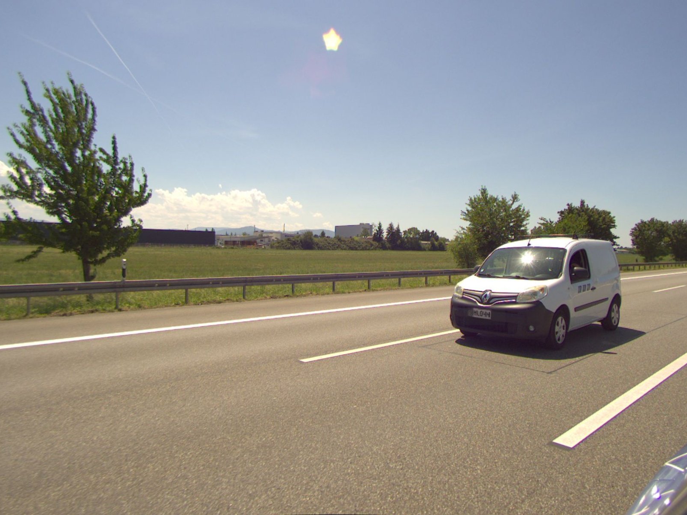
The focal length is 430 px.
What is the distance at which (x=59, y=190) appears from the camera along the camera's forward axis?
15.0m

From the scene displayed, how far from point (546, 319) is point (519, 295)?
1.71 feet

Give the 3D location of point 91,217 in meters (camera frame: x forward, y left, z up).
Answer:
(15.40, 9.20, 1.39)

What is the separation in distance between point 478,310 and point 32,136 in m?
15.8

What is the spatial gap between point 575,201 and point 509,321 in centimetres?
4858

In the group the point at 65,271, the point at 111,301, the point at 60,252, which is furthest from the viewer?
the point at 65,271

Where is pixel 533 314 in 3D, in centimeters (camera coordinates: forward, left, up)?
(663, -293, -85)

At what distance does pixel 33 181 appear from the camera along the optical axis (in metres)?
14.4

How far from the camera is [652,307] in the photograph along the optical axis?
11808 mm

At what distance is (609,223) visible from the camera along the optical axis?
158 feet

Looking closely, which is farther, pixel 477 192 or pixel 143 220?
pixel 477 192

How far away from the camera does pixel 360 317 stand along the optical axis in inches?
388

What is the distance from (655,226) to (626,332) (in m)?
73.5

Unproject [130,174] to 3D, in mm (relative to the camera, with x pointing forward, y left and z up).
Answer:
(16923, 8514, 3220)

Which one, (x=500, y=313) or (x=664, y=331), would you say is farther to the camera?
(x=664, y=331)

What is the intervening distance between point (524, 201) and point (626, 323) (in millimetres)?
28412

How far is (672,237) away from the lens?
6940cm

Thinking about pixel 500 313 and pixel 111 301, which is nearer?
pixel 500 313

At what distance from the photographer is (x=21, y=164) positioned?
15.2 m

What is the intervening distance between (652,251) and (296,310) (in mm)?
75127

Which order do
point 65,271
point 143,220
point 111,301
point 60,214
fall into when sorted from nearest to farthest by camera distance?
point 111,301 < point 60,214 < point 143,220 < point 65,271

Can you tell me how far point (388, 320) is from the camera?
9.50 m

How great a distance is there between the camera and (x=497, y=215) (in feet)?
113
